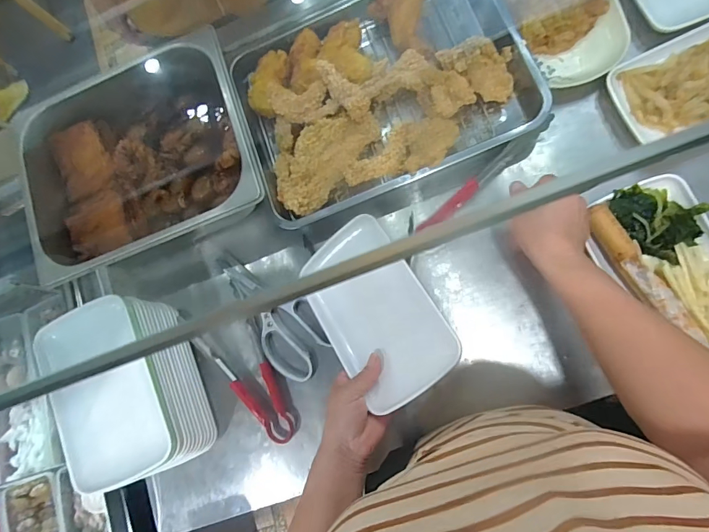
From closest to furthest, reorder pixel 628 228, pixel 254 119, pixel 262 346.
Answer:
pixel 628 228 < pixel 262 346 < pixel 254 119

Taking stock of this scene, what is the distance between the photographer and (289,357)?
1.859 ft

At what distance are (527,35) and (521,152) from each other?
15.9 cm

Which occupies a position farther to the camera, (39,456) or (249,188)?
(39,456)

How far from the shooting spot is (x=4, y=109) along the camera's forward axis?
6.091 feet

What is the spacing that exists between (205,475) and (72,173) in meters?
0.479

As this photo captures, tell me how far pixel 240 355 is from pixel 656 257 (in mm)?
543

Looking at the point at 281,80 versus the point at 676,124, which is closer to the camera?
the point at 676,124

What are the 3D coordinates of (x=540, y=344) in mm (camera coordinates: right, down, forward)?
(235, 100, 514)

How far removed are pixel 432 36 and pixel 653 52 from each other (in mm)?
289

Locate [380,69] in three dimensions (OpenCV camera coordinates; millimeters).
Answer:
(36, -262, 570)

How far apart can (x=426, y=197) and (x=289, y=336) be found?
0.863 ft

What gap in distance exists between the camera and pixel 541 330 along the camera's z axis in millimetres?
516

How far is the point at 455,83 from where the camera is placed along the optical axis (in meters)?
0.535

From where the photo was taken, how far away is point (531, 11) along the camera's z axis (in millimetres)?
566

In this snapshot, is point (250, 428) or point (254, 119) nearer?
point (250, 428)

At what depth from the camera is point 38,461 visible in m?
0.879

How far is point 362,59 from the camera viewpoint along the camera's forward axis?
580 mm

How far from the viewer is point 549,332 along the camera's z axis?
0.512 m

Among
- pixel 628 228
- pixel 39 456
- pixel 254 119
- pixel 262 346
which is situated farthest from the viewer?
pixel 39 456

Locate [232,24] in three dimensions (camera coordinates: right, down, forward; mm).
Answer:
(-199, -394, 706)

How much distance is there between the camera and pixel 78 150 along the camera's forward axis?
638 mm

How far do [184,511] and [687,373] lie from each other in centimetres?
60.6
